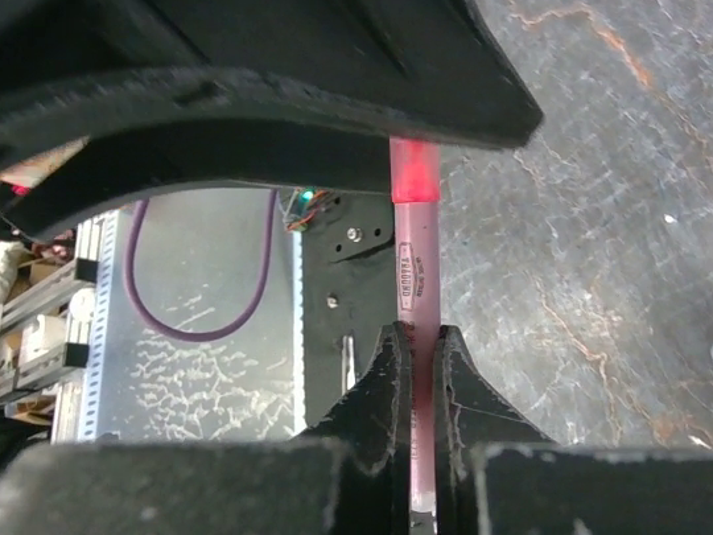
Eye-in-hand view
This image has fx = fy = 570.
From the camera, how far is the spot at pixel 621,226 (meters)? 0.294 meters from the camera.
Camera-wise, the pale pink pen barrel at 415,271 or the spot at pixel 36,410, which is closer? That would be the pale pink pen barrel at 415,271.
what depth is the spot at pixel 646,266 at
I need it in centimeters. 28.0 centimeters.
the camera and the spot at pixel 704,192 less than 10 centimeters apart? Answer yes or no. No
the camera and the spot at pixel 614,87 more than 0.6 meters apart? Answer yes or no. No
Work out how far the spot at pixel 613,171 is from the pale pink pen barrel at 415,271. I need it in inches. Somewhere around 8.5 inches.
